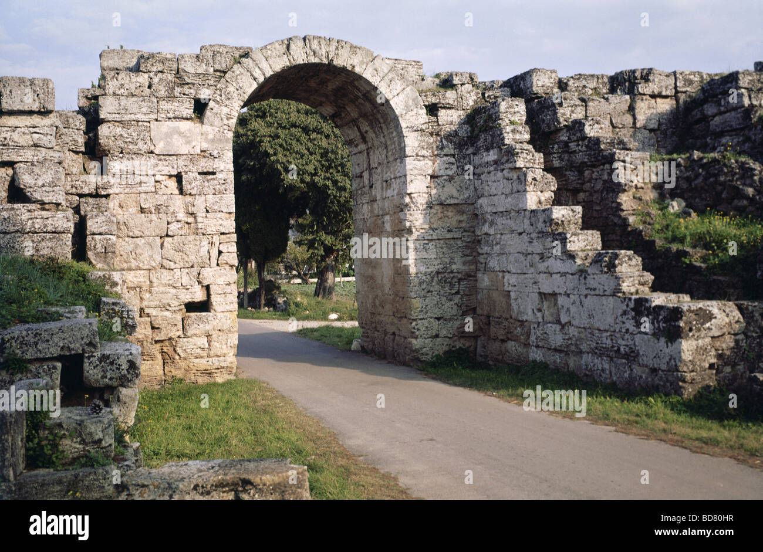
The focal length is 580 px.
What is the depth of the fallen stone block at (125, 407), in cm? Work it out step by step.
Edge pixels: (125, 387), (125, 427)
True span: about 35.7 cm
Apparent span = 427 - 387 = 40 px
Distance = focal length * true span / apparent span = 580 * 35.7 / 40 = 517.6 cm
